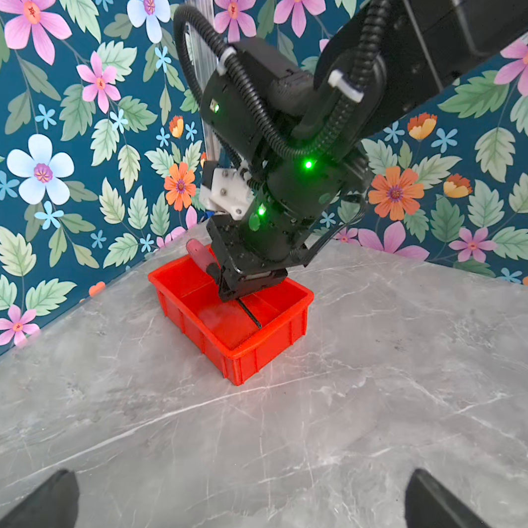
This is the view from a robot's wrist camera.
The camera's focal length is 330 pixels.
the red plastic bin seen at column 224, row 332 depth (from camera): 0.44 m
